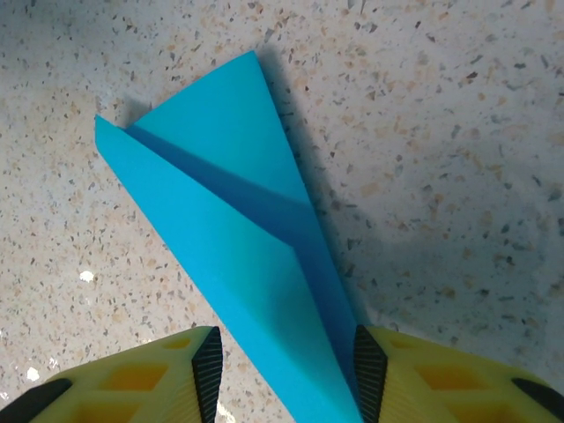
* **3D dist pixel (319, 286) to pixel (70, 79) (cm):** 14.2
* **true distance pixel (55, 80) to pixel (431, 29) (cm):** 15.9
* **direct distance pixel (420, 141)–pixel (429, 76) (cm):** 1.8
* **pixel (319, 286) observed depth (cm):** 10.8
* **pixel (55, 80)-pixel (431, 29) closer to camera:** pixel (431, 29)
* **pixel (70, 79) or pixel (429, 76) in front:** pixel (429, 76)
